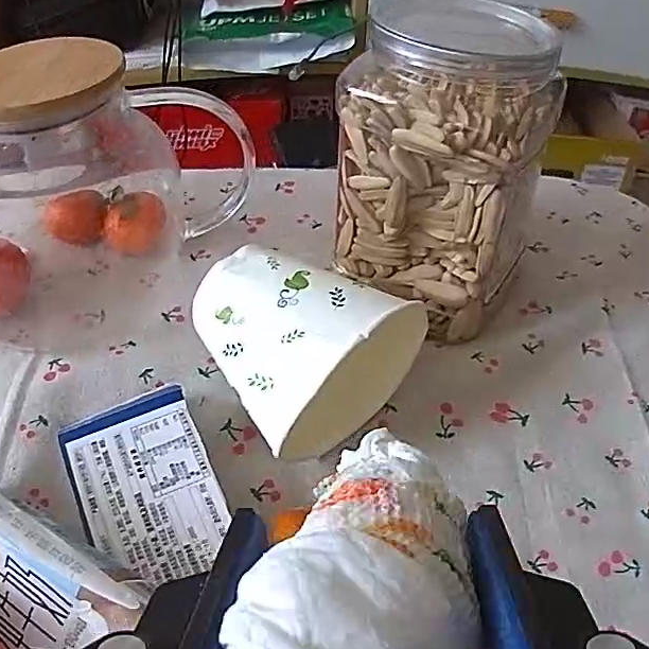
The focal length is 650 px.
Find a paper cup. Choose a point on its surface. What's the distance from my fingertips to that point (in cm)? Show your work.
Where the fingertips would meet: at (366, 538), depth: about 13.1 cm
Paper cup: at (312, 348), depth: about 24.7 cm
Forward = object depth - fingertip depth = 24.7 - 13.1 = 11.6 cm
Right of the fingertips: about -2.1 cm
Down from the fingertips: about -4.2 cm
Distance = sqrt(forward^2 + right^2 + down^2) = sqrt(11.6^2 + (-2.1)^2 + (-4.2)^2) = 12.5 cm
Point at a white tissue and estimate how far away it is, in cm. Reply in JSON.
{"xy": [353, 630], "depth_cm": 8.1}
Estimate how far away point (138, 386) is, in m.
0.292
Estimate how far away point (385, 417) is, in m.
0.288
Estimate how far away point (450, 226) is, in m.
0.294
